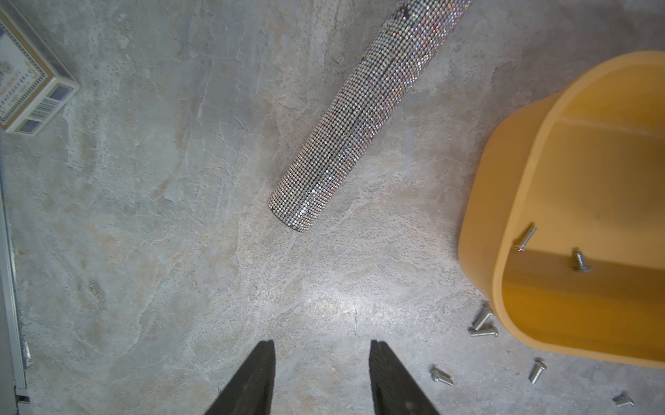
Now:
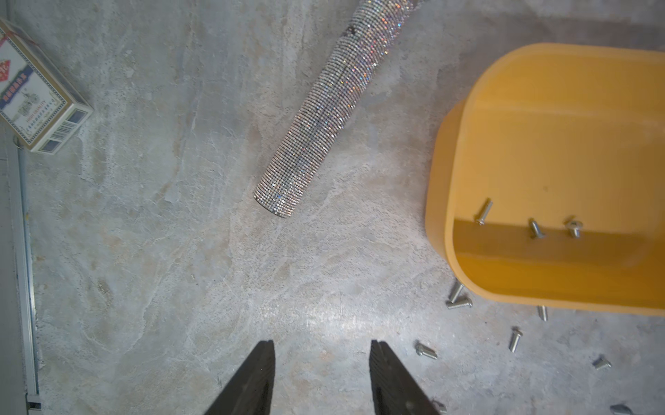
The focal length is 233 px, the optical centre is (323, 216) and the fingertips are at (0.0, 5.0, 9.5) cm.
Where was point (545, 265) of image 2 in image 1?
[585, 300]
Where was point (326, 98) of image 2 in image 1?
[365, 96]
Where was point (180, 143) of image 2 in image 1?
[183, 133]
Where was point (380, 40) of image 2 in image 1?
[439, 28]
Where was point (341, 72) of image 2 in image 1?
[387, 65]
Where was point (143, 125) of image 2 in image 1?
[139, 109]
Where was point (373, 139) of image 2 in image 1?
[409, 145]
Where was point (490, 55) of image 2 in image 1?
[559, 55]
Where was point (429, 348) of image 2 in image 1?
[445, 373]
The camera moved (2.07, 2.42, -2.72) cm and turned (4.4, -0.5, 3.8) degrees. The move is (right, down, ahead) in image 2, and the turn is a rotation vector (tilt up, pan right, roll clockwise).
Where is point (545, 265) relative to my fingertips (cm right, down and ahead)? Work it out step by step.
Same point in image 1: (585, 300)
Lens distortion: small
Corrected for the turn = (585, 300) rotated by (-4.4, 0.5, -3.8) degrees = (603, 303)
Shift in x = 603 − 545 = 58 px
Pixels from centre = 603 − 323 = 280 px
Depth = (focal length × move right − pixels from centre × move ahead) ÷ shift = (233 × 2.07 − 280 × (-2.72)) ÷ 58 = (482.31 − (-761.6)) ÷ 58 = 1243.91 ÷ 58 = 21.4 cm
Right of the camera ≈ 20.5 cm
Down from the camera ≈ 4.2 cm
From the fingertips = (right, down, depth) − fingertips = (20.5, 4.2, 21.4) − (0.0, 5.0, 9.5) = (20.5, -0.8, 11.9) cm
Between the fingers? no
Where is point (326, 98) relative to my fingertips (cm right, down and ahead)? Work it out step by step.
Same point in image 1: (365, 96)
Lens distortion: small
Corrected for the turn = (365, 96) rotated by (-4.4, 0.5, -3.8) degrees = (358, 115)
Shift in x = 358 − 326 = 32 px
Pixels from centre = 358 − 323 = 35 px
Depth = (focal length × move right − pixels from centre × move ahead) ÷ shift = (233 × 2.07 − 35 × (-2.72)) ÷ 32 = (482.31 − (-95.2)) ÷ 32 = 577.51 ÷ 32 = 18.0 cm
Right of the camera ≈ 0.2 cm
Down from the camera ≈ -8.6 cm
From the fingertips = (right, down, depth) − fingertips = (0.2, -8.6, 18.0) − (0.0, 5.0, 9.5) = (0.2, -13.6, 8.5) cm
Between the fingers? no
